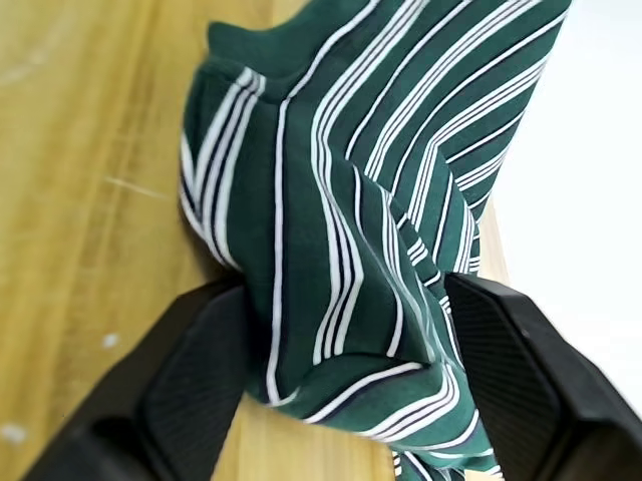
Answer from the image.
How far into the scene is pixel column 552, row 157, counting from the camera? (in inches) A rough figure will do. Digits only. 24
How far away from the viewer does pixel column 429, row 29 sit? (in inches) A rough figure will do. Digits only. 6
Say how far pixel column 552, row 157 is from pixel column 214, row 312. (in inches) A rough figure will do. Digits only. 30
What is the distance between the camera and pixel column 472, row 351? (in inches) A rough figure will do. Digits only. 3
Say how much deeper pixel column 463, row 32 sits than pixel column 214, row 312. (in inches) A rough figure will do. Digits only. 4
